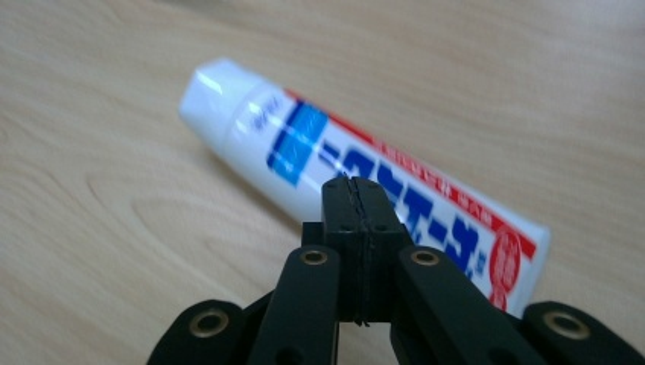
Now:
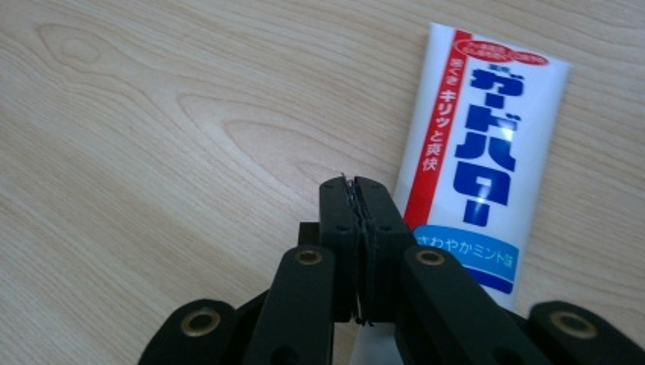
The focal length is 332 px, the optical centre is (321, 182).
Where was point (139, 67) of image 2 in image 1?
[47, 148]
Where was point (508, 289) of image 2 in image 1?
hidden
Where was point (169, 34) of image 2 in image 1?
[83, 114]
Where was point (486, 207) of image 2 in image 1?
hidden
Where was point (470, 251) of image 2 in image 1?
hidden
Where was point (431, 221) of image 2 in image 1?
hidden
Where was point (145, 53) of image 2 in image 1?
[55, 134]
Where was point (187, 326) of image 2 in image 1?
on the gripper
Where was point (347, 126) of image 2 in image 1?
[256, 202]
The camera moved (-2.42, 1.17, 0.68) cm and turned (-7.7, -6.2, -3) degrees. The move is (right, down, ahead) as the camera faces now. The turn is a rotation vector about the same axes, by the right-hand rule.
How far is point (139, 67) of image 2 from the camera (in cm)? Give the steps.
In image 1: (47, 148)
Lens distortion: small
Without the rotation = (47, 148) rotated by (7.7, 6.2, 3) degrees = (100, 94)
Shift in x = 100 − 139 = -39 px
Pixels from centre = 100 − 321 = -221 px
Depth = (focal length × move right − pixels from centre × move ahead) ÷ shift = (332 × (-2.42) − (-221) × 0.68) ÷ (-39) = (-803.44 − (-150.28)) ÷ (-39) = -653.16 ÷ (-39) = 16.7 cm
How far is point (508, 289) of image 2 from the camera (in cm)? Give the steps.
In image 1: hidden, so can't triangulate
Depth ≈ 11.0 cm
